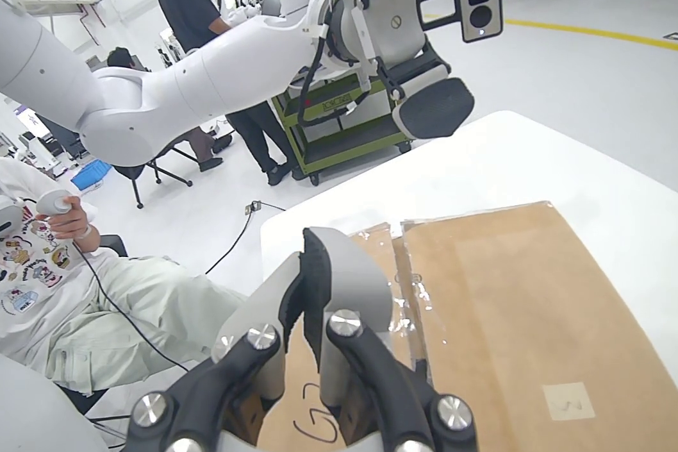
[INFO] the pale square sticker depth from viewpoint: 144 mm
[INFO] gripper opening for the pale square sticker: 21 mm
